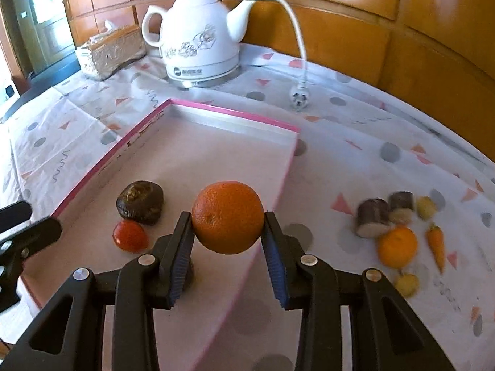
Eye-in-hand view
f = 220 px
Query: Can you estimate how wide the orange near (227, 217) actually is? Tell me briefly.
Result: 4 cm
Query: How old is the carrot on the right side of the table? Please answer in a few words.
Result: The photo cannot show that.
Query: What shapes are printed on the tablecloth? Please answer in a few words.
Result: Dots, triangles and squiggles
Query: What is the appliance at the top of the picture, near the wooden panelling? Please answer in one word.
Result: Kettle
